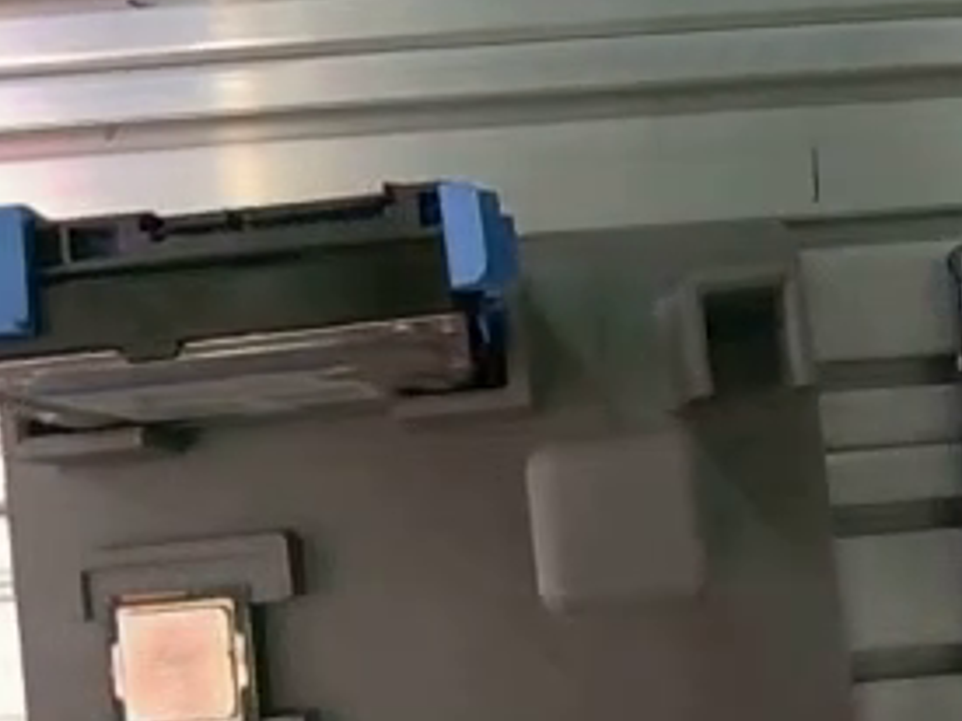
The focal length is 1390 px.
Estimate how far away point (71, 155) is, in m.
0.38
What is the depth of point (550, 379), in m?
0.37
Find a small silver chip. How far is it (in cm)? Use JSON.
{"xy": [176, 645], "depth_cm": 35.3}
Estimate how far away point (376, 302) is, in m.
0.22
